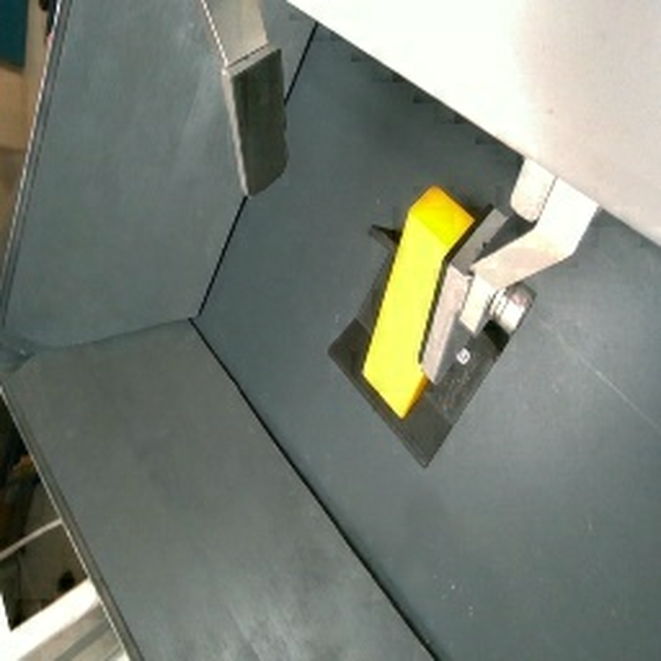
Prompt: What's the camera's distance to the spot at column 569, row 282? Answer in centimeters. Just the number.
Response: 31.8

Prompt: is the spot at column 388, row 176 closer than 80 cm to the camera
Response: yes

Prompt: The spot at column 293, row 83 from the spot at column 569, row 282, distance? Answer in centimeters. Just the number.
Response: 30.4

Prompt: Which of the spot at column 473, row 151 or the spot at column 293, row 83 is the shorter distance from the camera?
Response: spot at column 473, row 151

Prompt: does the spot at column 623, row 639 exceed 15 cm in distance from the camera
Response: yes

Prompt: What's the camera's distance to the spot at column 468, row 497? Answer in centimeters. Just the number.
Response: 36.9

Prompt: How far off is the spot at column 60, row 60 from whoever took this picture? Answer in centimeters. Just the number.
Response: 38.6

